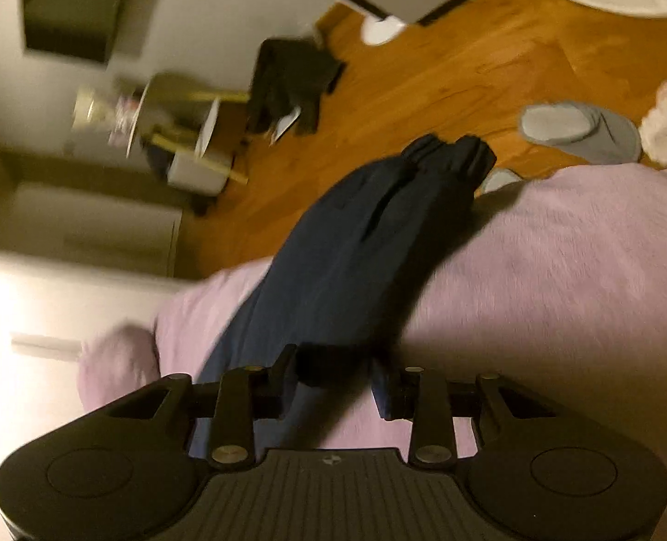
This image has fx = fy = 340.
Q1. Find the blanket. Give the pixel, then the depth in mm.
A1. <558, 273>, 108 mm

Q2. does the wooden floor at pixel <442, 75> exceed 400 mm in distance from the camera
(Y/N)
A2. Y

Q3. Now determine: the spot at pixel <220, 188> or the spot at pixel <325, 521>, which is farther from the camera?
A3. the spot at pixel <220, 188>

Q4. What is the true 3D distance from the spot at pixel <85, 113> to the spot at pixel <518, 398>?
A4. 2054 mm

